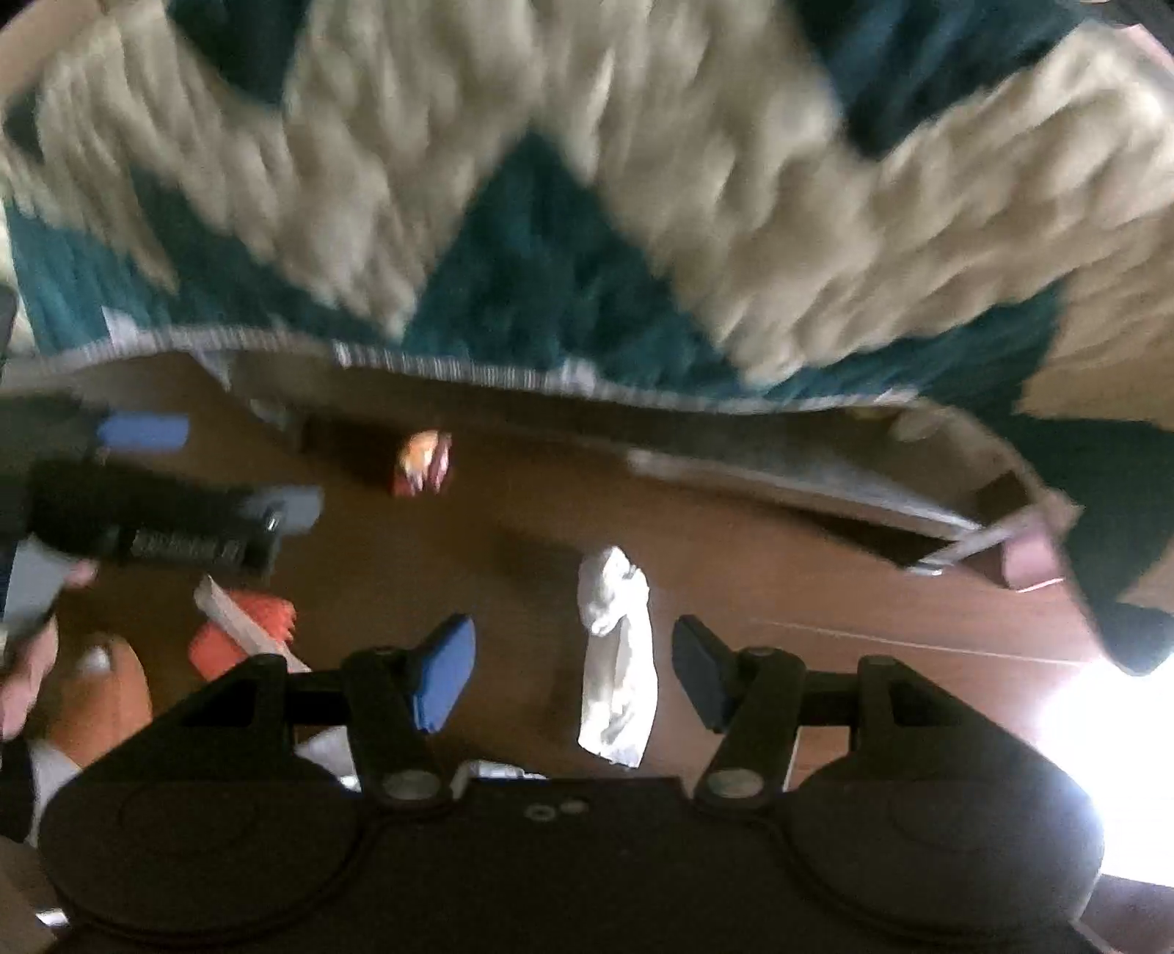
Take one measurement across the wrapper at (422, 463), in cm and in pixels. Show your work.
Actual size ≈ 4.2 cm
Endpoints: (395, 460), (449, 467)
Size in the image = sqrt((449 - 395)^2 + (467 - 460)^2) = 54 px
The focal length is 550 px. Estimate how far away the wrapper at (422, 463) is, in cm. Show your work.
Depth = focal length * actual size / size in the image = 550 * 4.2 / 54 = 42.8 cm
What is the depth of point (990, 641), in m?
0.357
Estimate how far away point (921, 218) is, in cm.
9.6
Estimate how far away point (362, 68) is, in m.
0.089
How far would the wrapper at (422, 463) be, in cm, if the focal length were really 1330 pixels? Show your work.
Depth = focal length * actual size / size in the image = 1330 * 4.2 / 54 = 103.4 cm
